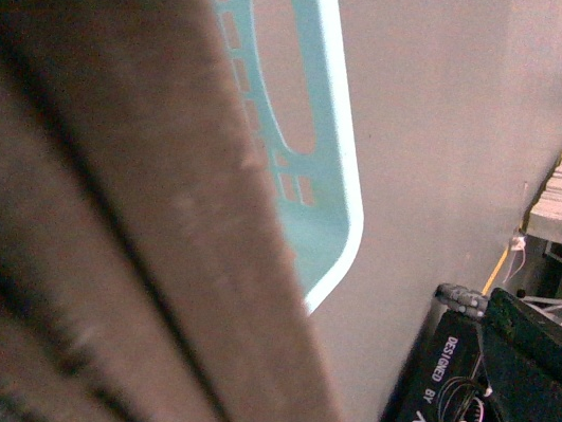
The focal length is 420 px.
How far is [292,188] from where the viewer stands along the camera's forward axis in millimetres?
302

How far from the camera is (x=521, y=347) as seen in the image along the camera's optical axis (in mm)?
88

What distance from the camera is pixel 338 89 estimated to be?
240mm

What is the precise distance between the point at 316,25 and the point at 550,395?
7.72 inches

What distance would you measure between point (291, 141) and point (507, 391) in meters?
0.211

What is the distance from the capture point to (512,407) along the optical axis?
8.9 centimetres

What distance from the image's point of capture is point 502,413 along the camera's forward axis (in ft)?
0.299

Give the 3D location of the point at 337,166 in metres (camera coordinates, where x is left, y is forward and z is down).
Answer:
(-0.036, 0.270, -0.028)

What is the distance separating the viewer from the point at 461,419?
992 mm

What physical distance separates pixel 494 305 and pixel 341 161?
7.03 inches

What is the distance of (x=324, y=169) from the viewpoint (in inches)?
10.92

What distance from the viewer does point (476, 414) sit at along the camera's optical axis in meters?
0.998

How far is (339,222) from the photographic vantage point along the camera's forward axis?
0.296 metres

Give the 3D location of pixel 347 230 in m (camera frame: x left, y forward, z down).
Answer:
(-0.046, 0.294, 0.013)

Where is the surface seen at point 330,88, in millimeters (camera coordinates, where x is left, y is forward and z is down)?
(-28, 238, -69)
